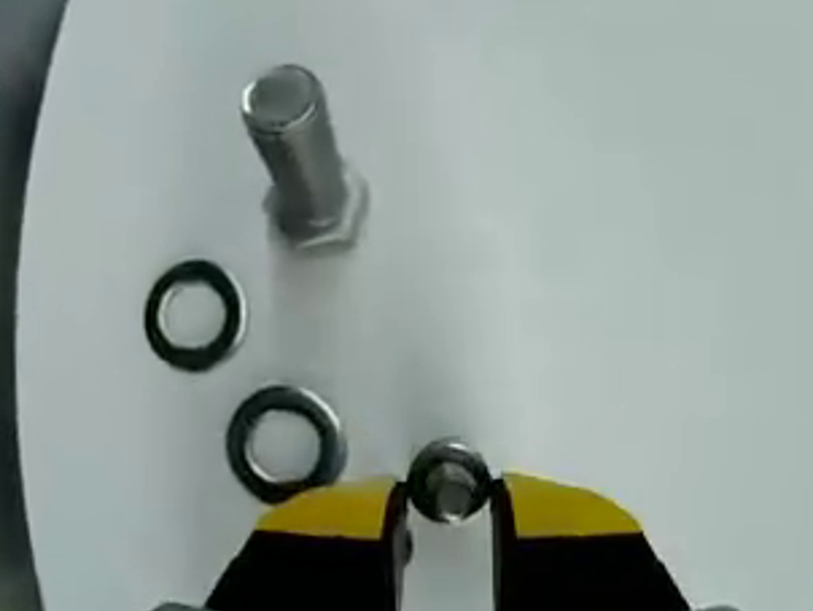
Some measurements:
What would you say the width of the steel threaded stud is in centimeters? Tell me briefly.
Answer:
About 1.8 cm across.
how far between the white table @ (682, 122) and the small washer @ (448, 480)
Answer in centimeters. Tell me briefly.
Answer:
Around 16.0 cm.
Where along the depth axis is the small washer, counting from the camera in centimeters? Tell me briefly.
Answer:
Estimated at 12.4 cm.
